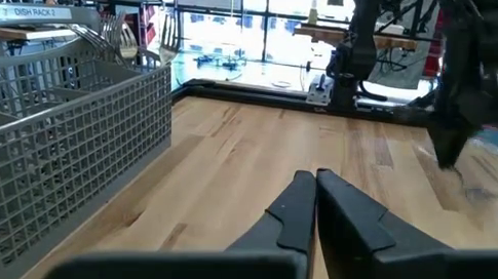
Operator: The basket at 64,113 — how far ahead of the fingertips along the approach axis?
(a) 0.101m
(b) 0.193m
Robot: b
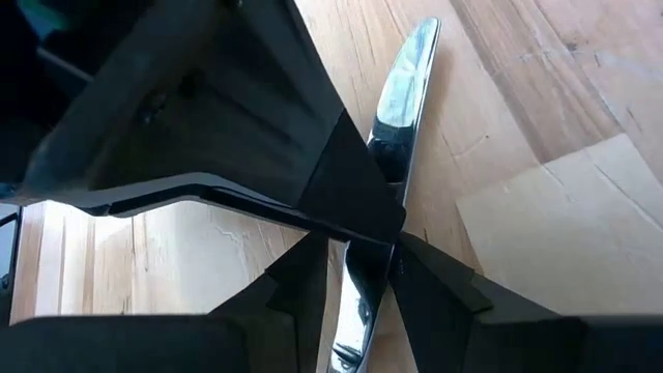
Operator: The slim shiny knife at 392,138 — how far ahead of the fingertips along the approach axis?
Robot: 0.012m.
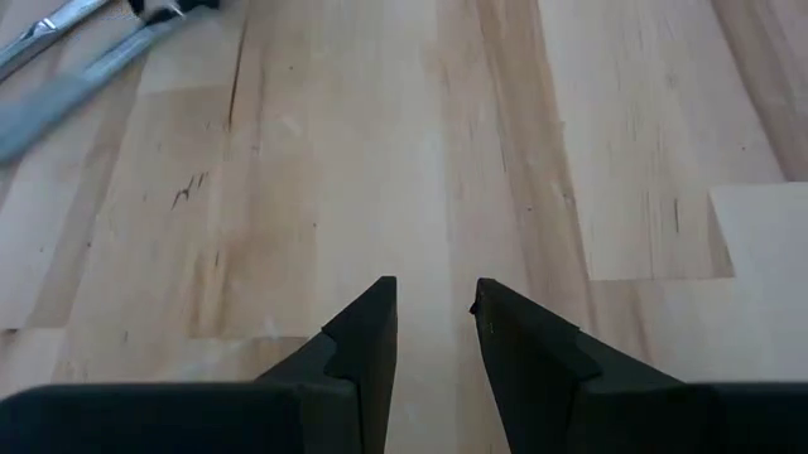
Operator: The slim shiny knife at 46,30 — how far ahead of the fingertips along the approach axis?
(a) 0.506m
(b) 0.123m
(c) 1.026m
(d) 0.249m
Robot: b
